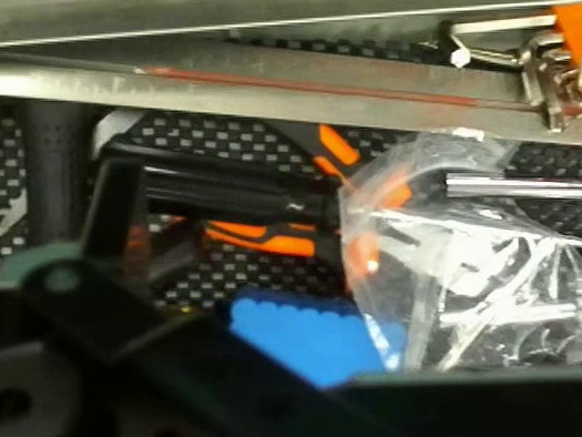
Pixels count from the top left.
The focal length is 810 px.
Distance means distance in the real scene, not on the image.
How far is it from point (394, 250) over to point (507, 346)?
~6.7 centimeters.
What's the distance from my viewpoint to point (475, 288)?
~33.3 centimeters.
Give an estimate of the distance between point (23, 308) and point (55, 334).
~0.9 centimeters.
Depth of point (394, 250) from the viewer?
~32.0 centimeters.
